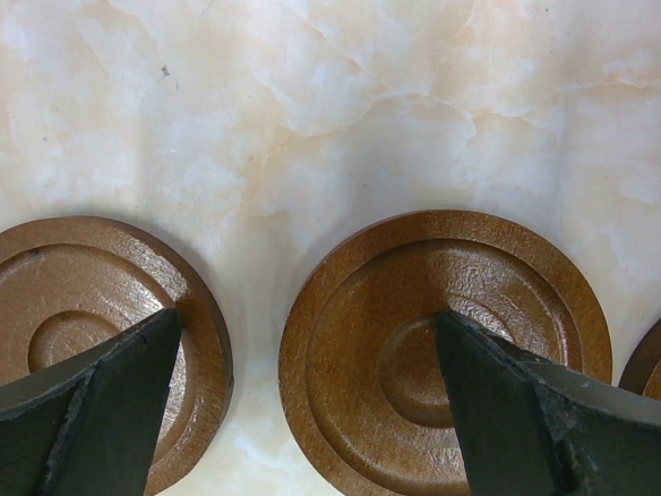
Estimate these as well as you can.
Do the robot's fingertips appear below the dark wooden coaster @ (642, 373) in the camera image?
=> No.
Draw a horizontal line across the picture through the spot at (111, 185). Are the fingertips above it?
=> No.
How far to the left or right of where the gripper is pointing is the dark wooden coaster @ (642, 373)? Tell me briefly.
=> 4.4 inches right, roughly.
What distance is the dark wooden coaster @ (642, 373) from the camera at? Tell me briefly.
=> Close to 5.7 inches.
